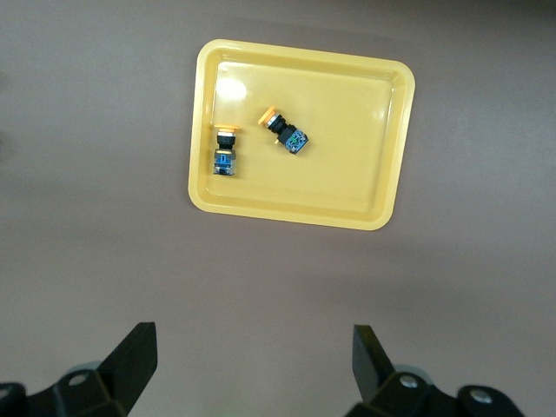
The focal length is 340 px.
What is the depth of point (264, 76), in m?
0.535
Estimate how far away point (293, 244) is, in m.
0.584
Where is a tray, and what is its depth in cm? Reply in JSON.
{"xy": [348, 138], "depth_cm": 55.2}
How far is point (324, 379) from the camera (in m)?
0.629
